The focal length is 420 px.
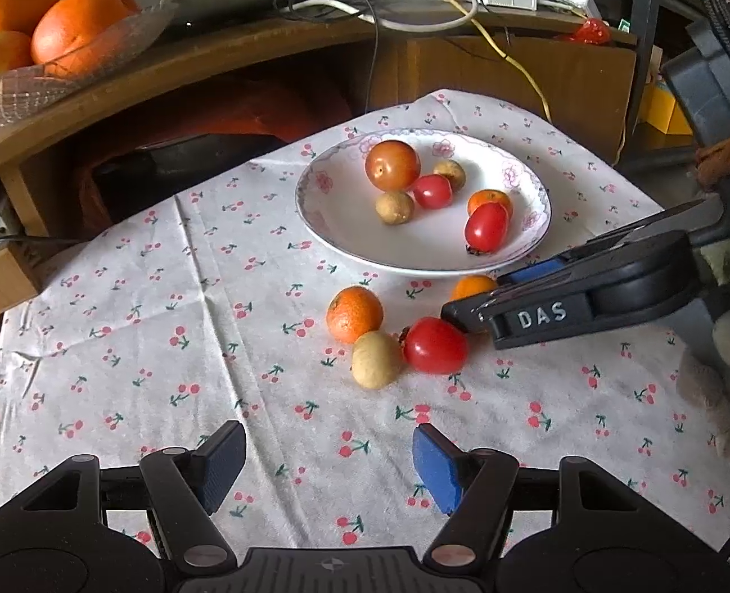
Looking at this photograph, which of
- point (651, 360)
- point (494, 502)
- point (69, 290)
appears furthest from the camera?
point (69, 290)

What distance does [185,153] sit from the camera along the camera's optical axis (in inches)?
15.88

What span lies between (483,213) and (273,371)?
0.541 feet

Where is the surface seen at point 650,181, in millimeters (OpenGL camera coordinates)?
(691, 292, -818)

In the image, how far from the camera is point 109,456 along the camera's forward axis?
189 mm

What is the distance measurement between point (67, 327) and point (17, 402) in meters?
0.070

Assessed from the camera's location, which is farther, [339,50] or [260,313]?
[339,50]

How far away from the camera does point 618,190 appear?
13.62 inches

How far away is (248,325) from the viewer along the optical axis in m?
0.254

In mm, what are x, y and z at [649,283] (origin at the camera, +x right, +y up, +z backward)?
(98, 7, -120)

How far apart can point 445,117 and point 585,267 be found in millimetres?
319

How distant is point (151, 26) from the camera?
25.6 centimetres

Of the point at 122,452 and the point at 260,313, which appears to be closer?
the point at 122,452

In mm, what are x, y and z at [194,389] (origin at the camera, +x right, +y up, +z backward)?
(-97, -53, -222)

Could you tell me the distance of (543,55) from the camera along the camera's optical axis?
0.445m

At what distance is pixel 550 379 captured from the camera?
22.0cm

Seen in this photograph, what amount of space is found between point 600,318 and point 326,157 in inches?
10.04

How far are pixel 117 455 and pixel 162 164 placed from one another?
1.067 feet

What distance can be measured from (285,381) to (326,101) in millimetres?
434

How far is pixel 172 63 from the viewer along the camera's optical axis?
271 millimetres

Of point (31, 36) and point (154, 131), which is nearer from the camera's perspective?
point (31, 36)

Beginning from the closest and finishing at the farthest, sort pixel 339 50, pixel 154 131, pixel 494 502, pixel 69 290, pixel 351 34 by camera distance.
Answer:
pixel 494 502 < pixel 69 290 < pixel 351 34 < pixel 154 131 < pixel 339 50

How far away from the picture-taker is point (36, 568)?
40 mm
